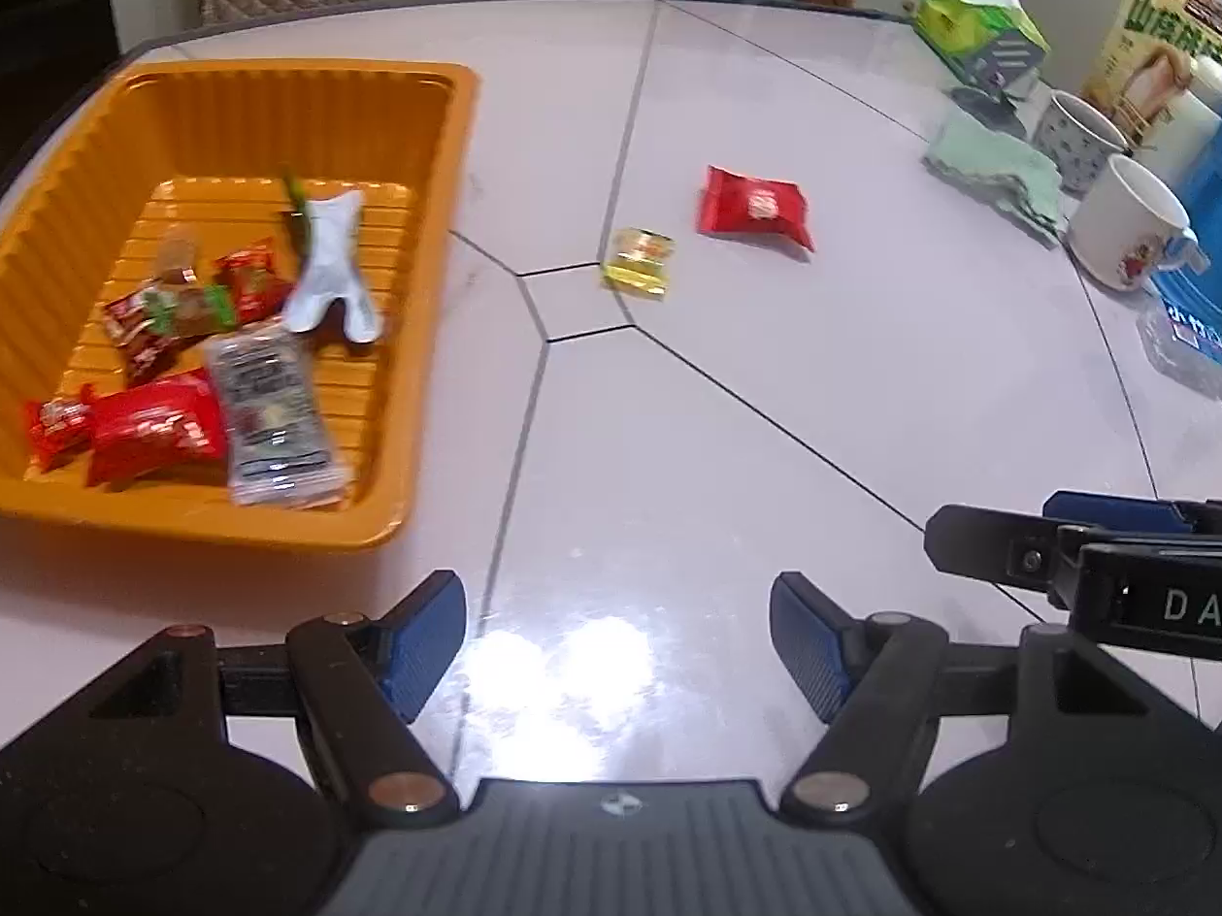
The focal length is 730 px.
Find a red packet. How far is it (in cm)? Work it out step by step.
Location: (738, 204)
Edge pixels: (703, 199), (806, 216)
Apparent size = sqrt((806 - 703)**2 + (216 - 199)**2) = 104 px
Actual size ~ 6.2 cm
Distance = focal length * actual size / apparent size = 730 * 6.2 / 104 = 43.5 cm
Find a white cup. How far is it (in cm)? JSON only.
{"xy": [1132, 230], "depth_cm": 43.3}
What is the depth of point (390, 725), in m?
0.071
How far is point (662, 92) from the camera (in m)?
0.501
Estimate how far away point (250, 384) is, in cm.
26.4
